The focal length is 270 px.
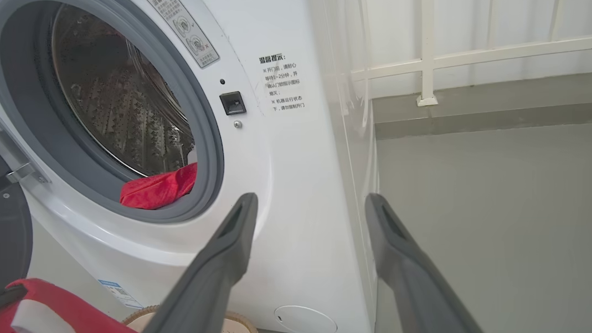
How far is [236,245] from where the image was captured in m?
0.079

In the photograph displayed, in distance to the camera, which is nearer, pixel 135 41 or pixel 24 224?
pixel 135 41

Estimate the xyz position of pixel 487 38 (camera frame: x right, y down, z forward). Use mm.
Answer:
(611, -407, 810)

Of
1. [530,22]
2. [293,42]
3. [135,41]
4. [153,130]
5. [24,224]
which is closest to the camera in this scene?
[293,42]

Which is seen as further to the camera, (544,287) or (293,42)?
(544,287)

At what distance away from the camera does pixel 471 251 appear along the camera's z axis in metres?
0.558

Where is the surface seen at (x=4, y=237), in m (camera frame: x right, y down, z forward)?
(-0.442, 0.109, 0.397)

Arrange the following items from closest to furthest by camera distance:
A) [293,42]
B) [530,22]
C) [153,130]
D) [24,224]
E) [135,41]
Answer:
[293,42] < [135,41] < [24,224] < [153,130] < [530,22]

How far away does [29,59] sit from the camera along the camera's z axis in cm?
34.9

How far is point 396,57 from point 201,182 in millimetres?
838

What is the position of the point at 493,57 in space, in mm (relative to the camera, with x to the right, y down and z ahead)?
(639, -352, 824)

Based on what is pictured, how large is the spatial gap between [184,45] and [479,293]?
610 mm

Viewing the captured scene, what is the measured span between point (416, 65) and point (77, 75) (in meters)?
0.922

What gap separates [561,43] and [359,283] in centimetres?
98.3

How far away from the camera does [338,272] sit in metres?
0.348

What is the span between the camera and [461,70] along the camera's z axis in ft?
3.079

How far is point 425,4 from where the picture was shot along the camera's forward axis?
0.771 meters

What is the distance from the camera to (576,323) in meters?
0.401

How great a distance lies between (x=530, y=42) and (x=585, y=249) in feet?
2.129

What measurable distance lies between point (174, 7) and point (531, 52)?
40.82 inches

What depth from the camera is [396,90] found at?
1003 mm

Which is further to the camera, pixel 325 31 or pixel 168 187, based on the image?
pixel 168 187

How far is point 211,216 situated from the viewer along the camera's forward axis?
0.382 meters
